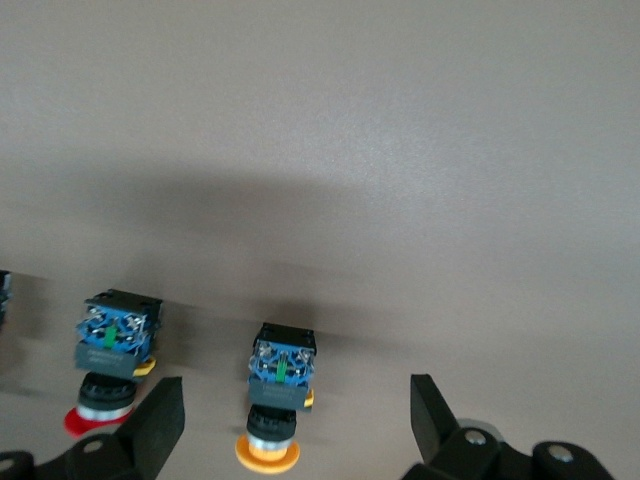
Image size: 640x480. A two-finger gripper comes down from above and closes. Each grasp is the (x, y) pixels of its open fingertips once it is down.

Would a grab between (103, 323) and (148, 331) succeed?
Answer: No

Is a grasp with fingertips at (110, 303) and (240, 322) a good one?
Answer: No

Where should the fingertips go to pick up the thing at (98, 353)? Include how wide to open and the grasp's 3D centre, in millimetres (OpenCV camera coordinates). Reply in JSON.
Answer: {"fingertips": [[78, 317], [173, 337]], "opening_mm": 57, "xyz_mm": [-117, 52, 230]}

